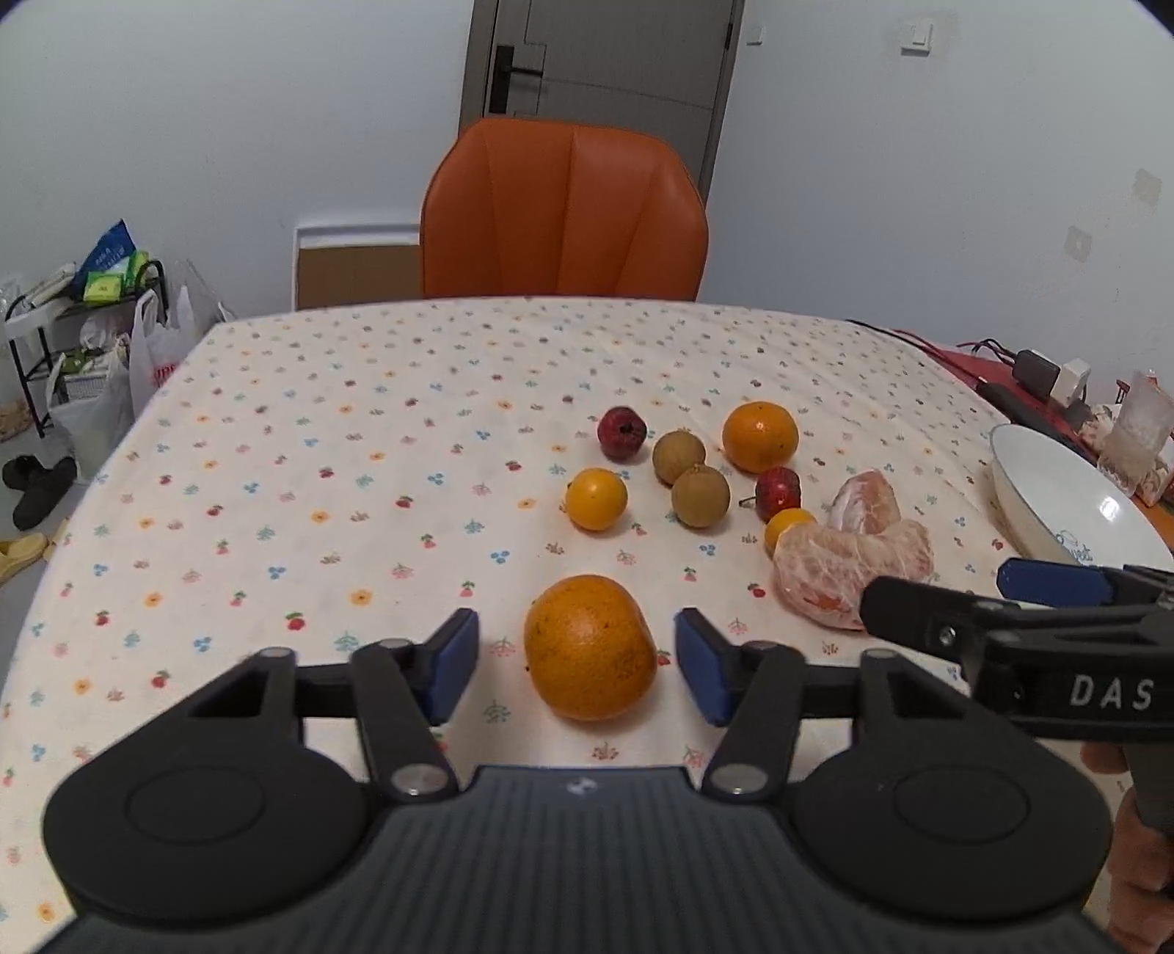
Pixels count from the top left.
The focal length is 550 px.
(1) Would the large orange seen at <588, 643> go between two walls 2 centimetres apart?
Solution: no
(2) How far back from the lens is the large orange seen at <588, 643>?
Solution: Roughly 14.5 centimetres from the viewpoint.
